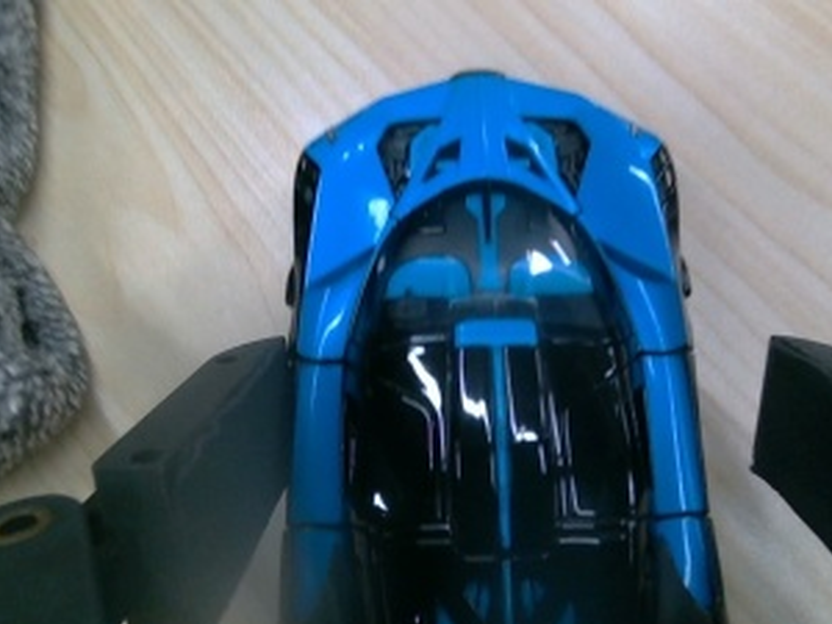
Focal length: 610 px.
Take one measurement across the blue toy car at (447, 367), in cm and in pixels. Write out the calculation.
Physical span ≈ 6.2 cm
Edges: (295, 367), (691, 367)
Span in pixels = 691 - 295 = 396 px
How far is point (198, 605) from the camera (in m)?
0.064
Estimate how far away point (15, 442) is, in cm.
11.1
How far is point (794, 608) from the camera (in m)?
0.105
